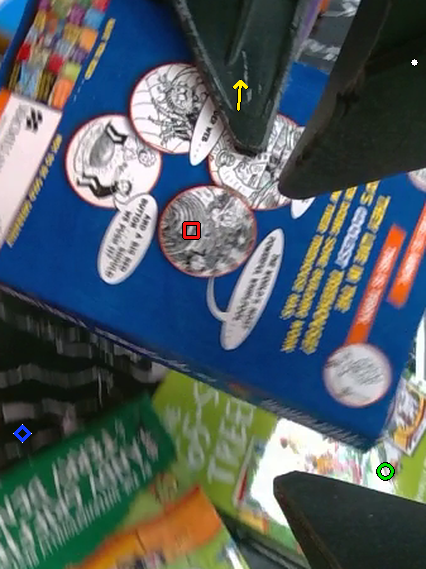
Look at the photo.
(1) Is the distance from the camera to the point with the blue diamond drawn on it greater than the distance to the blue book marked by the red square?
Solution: yes
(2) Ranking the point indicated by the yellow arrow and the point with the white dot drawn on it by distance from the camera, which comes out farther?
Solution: point indicated by the yellow arrow
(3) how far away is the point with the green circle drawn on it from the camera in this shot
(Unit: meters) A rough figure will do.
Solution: 0.28
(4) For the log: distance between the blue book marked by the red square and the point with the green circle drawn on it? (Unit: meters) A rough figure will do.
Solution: 0.19
